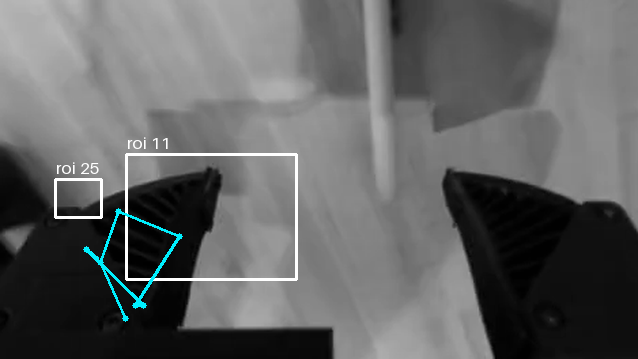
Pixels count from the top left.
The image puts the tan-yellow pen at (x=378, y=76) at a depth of two hundred four millimetres.
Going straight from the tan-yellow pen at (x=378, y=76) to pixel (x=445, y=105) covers thirty-five millimetres.
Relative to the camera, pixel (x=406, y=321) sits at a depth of three hundred three millimetres.
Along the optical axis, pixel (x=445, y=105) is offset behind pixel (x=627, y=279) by ninety-eight millimetres.
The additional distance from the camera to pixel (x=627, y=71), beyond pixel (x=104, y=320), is eighty-nine millimetres.
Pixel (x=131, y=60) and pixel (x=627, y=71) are two hundred eleven millimetres apart.
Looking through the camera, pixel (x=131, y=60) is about two hundred sixteen millimetres away.
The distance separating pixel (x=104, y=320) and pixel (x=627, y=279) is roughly one hundred twenty-two millimetres.
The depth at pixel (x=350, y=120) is two hundred twenty-five millimetres.
